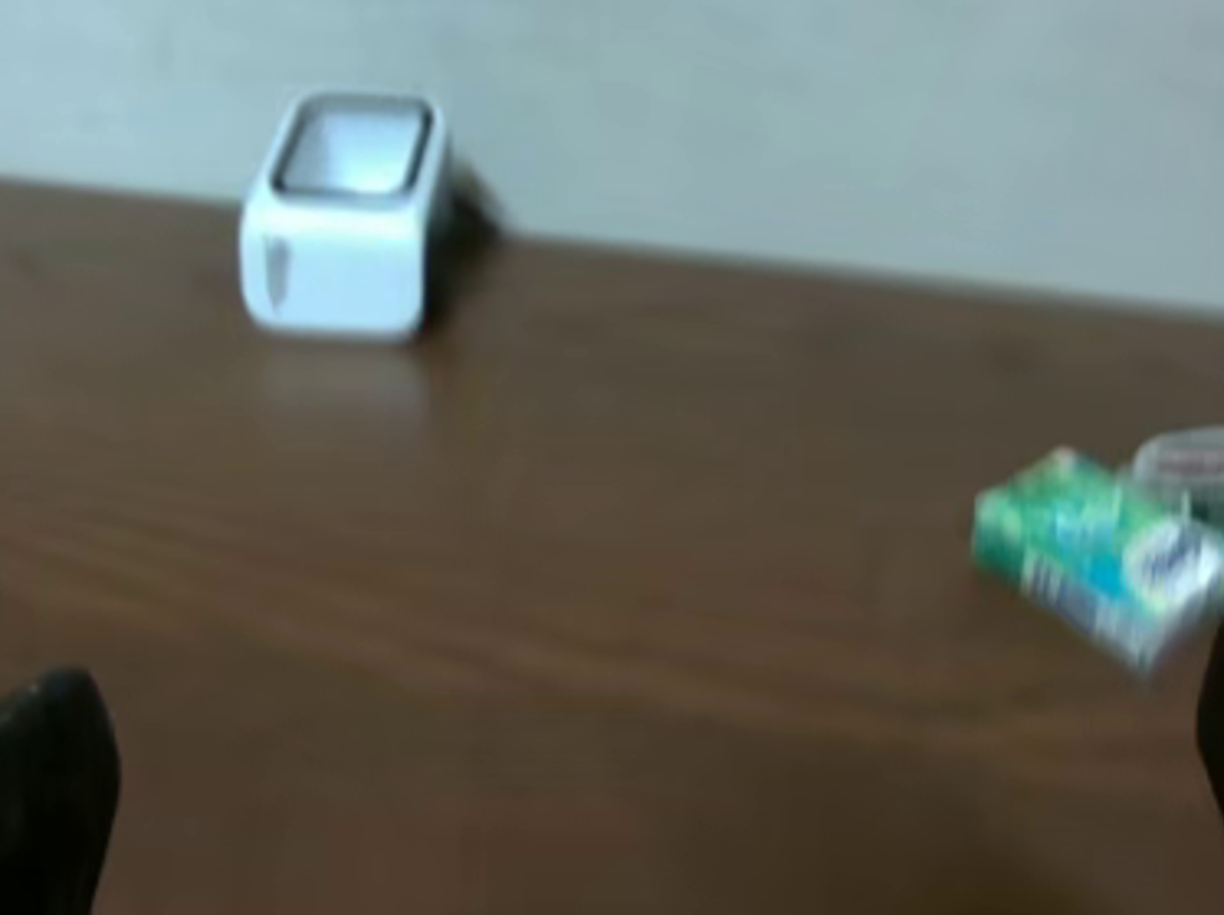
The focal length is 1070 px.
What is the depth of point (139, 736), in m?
0.31
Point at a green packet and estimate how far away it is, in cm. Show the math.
Location: (1110, 559)
Edges: (1055, 611), (1133, 494)
Size in the image = √((1133 - 1055)² + (611 - 494)²) = 141 px
Actual size ≈ 5.1 cm
Depth = focal length · actual size / size in the image = 1070 · 5.1 / 141 = 38.7 cm
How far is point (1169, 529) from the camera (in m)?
0.36
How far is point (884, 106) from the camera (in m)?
0.56
